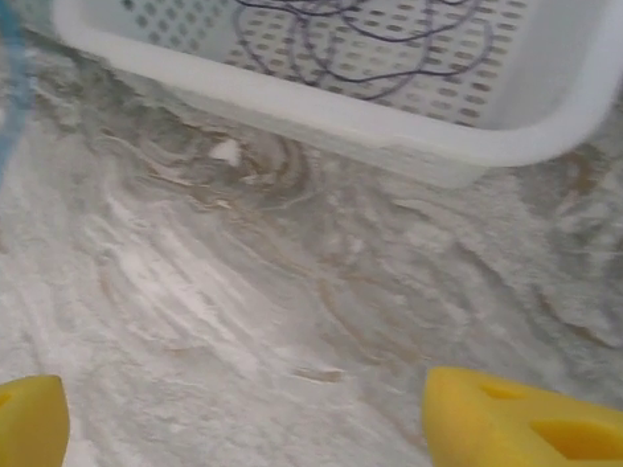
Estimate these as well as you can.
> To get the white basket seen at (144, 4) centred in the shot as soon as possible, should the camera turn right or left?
left
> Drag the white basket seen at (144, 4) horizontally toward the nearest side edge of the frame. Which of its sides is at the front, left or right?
left
